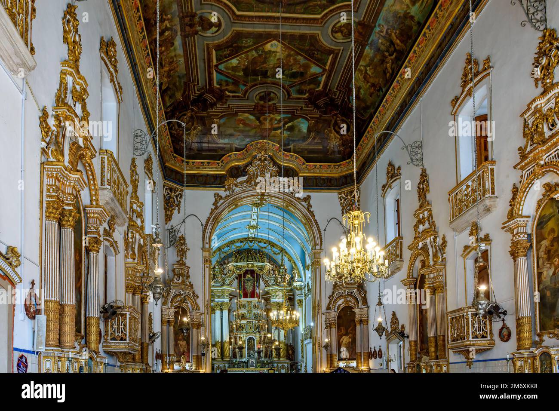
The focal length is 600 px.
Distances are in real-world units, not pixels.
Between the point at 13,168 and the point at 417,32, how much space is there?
13.2 m

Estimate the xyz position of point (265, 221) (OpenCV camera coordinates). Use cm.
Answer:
(-83, 95, 3572)

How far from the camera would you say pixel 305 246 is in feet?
105

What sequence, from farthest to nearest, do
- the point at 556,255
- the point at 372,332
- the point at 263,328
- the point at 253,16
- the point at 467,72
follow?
the point at 263,328 > the point at 372,332 > the point at 253,16 > the point at 467,72 > the point at 556,255

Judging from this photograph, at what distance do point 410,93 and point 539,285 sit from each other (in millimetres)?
9649

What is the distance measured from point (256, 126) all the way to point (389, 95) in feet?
24.1

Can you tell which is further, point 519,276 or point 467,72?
point 467,72

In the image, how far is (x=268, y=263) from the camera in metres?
42.2

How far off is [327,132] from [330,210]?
3327 mm

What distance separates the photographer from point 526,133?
1062 cm

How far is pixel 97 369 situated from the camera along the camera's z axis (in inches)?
441

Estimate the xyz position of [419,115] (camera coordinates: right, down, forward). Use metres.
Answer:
(4.11, -2.64, 17.78)

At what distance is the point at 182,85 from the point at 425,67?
30.5 feet

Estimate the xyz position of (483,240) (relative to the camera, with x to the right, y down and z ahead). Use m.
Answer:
(4.21, 0.72, 12.49)

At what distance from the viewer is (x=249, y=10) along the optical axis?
1848cm

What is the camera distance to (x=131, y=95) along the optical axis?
16.2m

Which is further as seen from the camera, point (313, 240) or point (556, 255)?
point (313, 240)

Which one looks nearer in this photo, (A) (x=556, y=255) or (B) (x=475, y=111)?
(A) (x=556, y=255)

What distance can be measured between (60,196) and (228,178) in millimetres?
17049

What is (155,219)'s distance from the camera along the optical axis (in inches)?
858

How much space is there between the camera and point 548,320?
31.9 ft

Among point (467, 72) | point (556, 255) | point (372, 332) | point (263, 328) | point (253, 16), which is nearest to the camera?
point (556, 255)

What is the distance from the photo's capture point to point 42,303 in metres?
7.95
